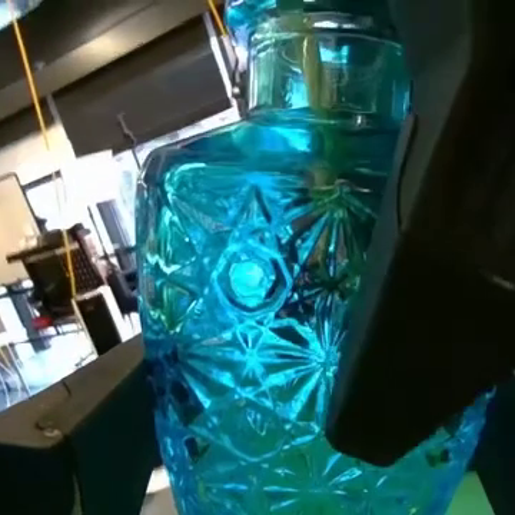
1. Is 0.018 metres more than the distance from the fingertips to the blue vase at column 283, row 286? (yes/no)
No
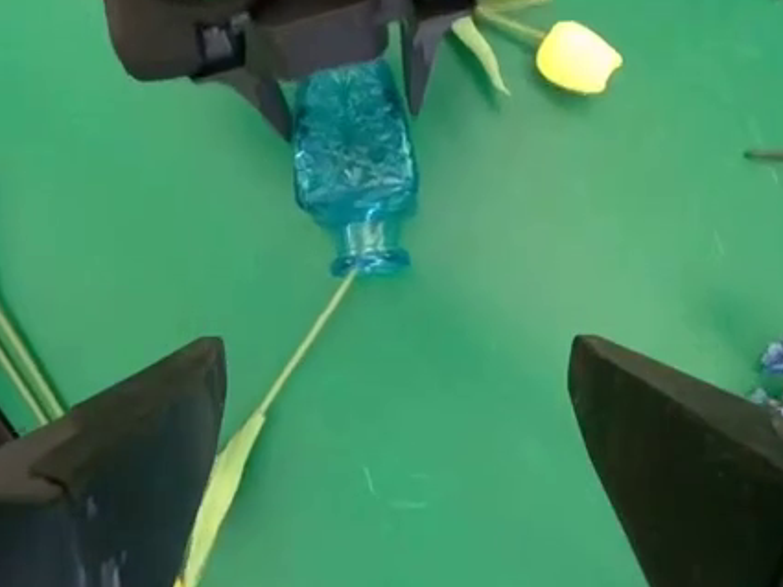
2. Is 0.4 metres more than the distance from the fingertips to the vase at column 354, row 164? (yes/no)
Yes
